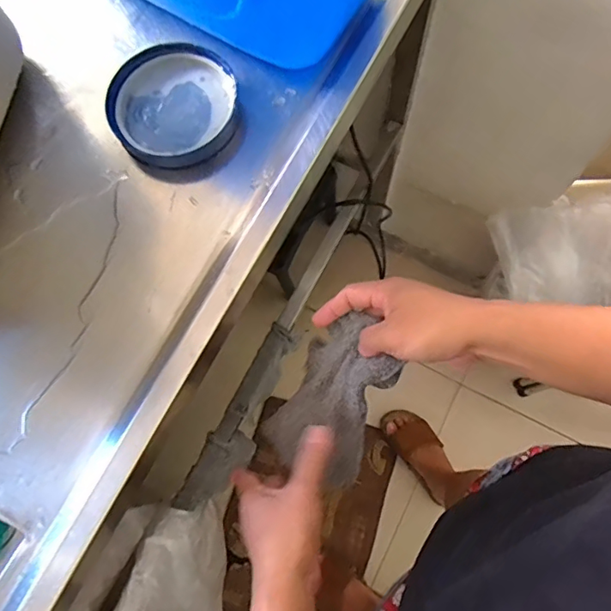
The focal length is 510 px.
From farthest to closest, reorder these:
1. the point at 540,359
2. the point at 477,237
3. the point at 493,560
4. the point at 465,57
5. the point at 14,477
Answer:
the point at 477,237
the point at 465,57
the point at 14,477
the point at 540,359
the point at 493,560

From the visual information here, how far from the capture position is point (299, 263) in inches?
56.97

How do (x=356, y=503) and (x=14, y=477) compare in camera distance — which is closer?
(x=14, y=477)

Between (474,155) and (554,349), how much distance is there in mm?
664

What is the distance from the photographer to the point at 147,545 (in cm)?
74.5

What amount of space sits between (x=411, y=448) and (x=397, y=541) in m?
0.221

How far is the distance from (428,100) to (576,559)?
31.45 inches

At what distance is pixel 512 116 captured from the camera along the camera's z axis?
0.810 meters

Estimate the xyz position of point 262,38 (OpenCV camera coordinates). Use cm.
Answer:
(-3.9, -24.0, 46.3)

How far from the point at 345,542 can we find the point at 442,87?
967mm

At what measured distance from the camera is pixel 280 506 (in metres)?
0.401

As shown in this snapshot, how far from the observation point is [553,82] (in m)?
0.728

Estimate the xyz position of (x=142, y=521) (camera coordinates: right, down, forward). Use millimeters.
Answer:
(-233, 310, 738)

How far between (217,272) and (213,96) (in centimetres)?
18.2

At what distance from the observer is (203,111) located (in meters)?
0.492

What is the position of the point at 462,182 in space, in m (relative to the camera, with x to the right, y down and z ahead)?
(0.314, -0.246, 1.026)

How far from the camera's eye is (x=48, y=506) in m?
0.402

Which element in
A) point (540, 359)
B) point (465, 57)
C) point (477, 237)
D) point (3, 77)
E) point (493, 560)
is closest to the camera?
point (493, 560)

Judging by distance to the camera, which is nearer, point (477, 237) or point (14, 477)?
point (14, 477)

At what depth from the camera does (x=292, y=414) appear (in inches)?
19.67

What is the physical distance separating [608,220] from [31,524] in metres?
0.966

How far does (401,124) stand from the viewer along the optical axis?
0.930 m
